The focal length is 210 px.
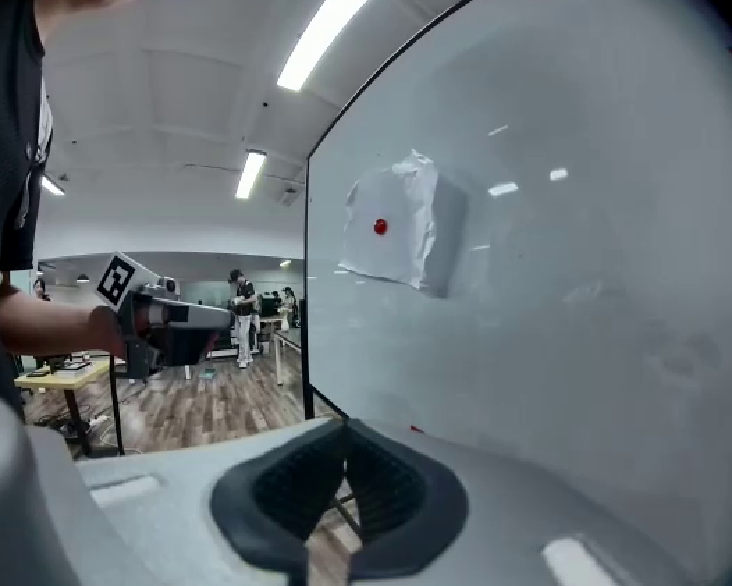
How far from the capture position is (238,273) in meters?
3.617

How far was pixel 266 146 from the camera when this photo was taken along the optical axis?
2880 mm

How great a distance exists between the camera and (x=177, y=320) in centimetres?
19.8

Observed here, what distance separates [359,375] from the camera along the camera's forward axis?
0.462 meters

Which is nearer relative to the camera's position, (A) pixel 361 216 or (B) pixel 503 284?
(B) pixel 503 284

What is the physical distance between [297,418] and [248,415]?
53.5 cm

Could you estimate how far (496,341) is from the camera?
232 millimetres

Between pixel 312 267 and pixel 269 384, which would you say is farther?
pixel 269 384

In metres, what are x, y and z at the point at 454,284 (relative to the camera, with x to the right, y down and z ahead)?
(0.123, -0.013, 0.285)

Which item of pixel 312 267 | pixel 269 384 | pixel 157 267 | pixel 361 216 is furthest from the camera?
pixel 157 267

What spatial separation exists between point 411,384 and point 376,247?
26.8cm

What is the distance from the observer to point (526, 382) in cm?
19.6

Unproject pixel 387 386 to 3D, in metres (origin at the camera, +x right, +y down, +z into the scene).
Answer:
(0.044, 0.180, 0.384)

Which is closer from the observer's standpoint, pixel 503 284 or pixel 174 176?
pixel 503 284

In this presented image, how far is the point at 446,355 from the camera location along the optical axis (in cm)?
28.8

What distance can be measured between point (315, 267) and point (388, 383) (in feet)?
1.484

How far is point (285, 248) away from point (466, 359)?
498.6cm

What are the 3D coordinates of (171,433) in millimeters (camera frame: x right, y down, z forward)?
(-1740, 1241, 1176)

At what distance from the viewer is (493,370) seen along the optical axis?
231 millimetres

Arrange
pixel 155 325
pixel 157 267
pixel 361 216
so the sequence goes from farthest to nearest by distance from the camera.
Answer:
pixel 157 267 > pixel 361 216 > pixel 155 325

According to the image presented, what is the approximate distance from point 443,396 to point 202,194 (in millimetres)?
5237

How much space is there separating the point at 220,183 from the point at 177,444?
471.1 centimetres

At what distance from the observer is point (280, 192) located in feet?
13.795
